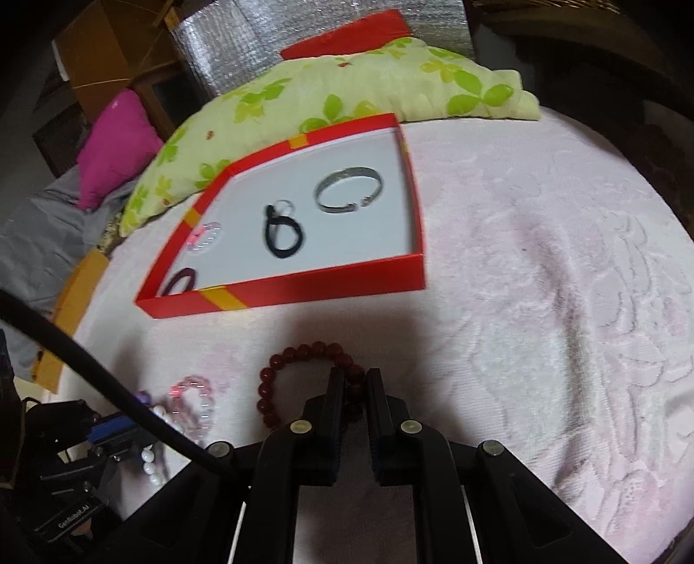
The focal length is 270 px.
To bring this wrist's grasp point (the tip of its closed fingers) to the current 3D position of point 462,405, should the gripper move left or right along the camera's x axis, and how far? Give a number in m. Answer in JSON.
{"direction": "right", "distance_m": 0.052}

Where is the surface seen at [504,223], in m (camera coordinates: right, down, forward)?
(0.116, -0.062, 0.172)

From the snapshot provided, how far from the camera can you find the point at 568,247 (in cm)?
14.3

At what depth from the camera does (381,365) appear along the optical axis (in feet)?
0.45

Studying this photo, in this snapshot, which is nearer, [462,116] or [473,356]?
[473,356]

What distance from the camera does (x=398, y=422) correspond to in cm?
8.5

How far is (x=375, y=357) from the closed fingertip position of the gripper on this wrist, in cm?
1.9

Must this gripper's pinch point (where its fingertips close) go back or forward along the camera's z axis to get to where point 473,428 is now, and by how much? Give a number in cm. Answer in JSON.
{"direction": "back", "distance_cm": 2.3}

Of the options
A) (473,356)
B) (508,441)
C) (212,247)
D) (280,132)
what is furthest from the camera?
(280,132)

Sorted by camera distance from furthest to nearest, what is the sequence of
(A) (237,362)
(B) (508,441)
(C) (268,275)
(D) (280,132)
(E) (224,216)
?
(D) (280,132), (E) (224,216), (C) (268,275), (A) (237,362), (B) (508,441)

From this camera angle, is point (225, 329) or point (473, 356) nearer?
point (473, 356)

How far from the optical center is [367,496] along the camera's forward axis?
0.336ft

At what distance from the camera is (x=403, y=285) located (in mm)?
155

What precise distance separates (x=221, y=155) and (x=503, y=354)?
473mm

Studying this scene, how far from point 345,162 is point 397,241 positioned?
15.2 cm

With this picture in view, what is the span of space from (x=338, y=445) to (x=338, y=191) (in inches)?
8.66

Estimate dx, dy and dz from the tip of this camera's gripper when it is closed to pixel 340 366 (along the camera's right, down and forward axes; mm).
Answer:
(-7, -5, 7)

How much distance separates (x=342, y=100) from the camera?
0.991ft

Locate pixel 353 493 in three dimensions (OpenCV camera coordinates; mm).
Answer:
(1, 90, 105)

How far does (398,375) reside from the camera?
5.21 inches

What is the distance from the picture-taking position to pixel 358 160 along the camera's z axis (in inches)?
10.44

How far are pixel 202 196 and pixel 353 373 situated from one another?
1.071 ft

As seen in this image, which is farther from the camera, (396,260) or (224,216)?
(224,216)

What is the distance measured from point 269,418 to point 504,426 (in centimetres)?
12.2

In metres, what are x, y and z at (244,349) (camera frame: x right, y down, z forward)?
(-0.073, 0.030, 0.169)

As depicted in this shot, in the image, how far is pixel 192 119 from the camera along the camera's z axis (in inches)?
15.38

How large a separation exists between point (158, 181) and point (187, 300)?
42.4 cm
